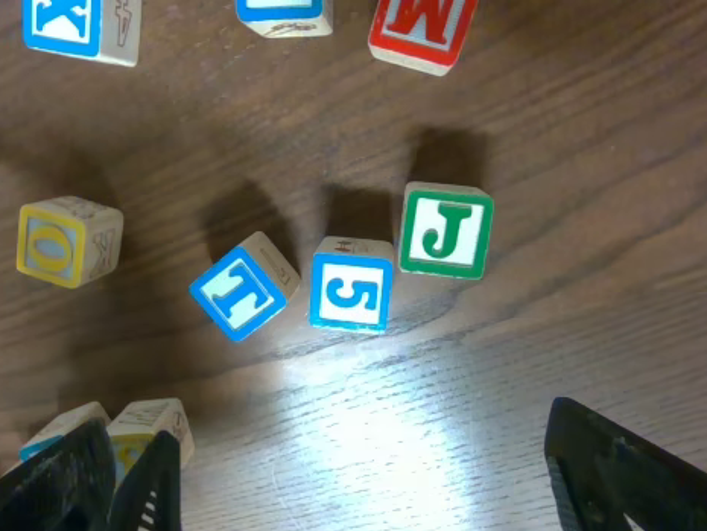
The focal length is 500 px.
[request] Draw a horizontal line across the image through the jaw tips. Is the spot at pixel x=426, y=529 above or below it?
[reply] below
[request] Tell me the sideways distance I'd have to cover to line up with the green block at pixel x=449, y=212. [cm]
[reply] 4.7 right
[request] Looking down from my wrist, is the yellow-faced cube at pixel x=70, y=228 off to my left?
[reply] yep
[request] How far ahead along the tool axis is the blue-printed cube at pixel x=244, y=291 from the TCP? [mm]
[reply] 101
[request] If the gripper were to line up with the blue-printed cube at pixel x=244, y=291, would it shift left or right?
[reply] left
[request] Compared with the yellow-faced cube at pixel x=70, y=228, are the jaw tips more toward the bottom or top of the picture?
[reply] bottom
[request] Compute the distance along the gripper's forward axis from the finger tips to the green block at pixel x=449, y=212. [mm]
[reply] 94
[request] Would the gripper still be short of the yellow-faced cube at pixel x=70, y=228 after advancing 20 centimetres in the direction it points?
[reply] nope
